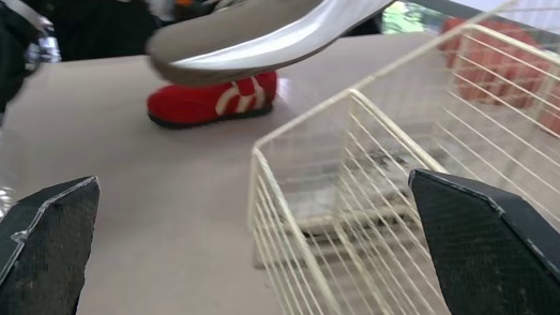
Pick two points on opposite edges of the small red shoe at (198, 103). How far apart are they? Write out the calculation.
Physical size ≈ 14.4 cm
Edge pixels: (148, 110), (275, 94)
Size in pixels = sqrt((275 - 148)^2 + (110 - 94)^2) = 128 px
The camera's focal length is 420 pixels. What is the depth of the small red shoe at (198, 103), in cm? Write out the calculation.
Distance = focal length * physical size / size in pixels = 420 * 14.4 / 128 = 47.2 cm
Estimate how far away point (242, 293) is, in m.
0.289
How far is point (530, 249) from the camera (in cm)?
6.3
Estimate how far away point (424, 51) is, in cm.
23.0
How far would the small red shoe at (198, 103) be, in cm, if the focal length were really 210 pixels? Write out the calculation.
Distance = focal length * physical size / size in pixels = 210 * 14.4 / 128 = 23.6 cm
